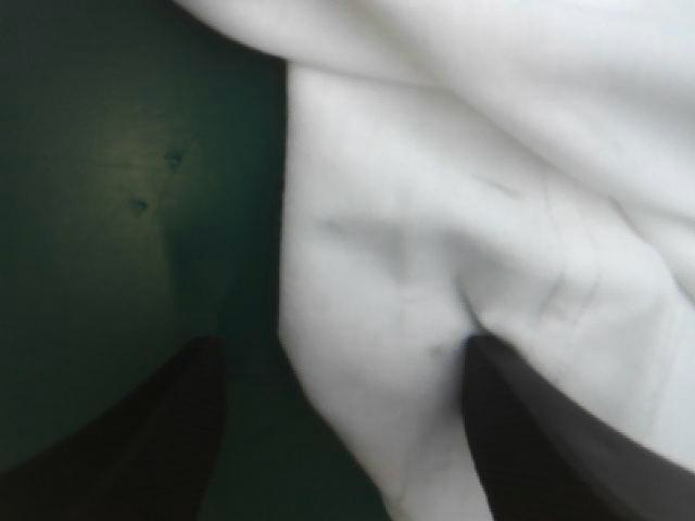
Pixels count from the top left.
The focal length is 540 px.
In this image, the shirt at pixel (434, 217) sits on the gripper's right.
In the wrist camera image, pointing straight at the shirt at pixel (434, 217) requires the gripper to move up.
